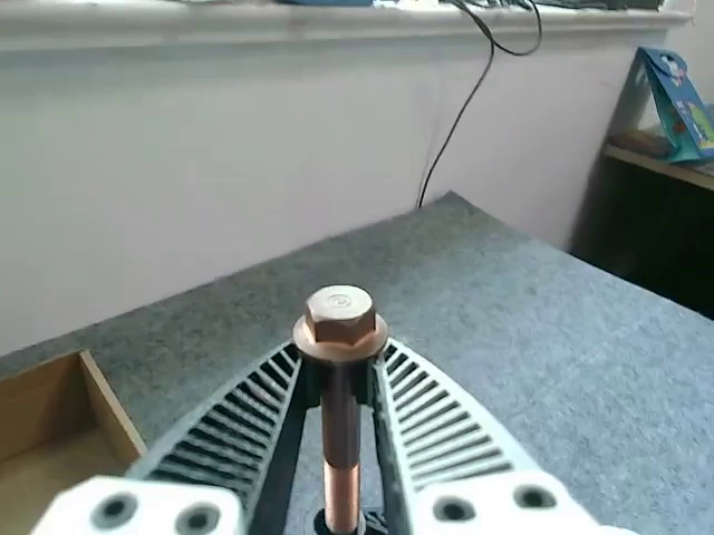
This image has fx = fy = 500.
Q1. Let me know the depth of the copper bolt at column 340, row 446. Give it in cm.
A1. approximately 12.2 cm

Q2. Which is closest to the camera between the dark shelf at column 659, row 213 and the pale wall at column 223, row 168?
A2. the pale wall

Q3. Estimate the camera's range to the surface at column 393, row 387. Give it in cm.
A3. approximately 9.9 cm

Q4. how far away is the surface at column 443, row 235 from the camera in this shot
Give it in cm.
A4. approximately 65.2 cm

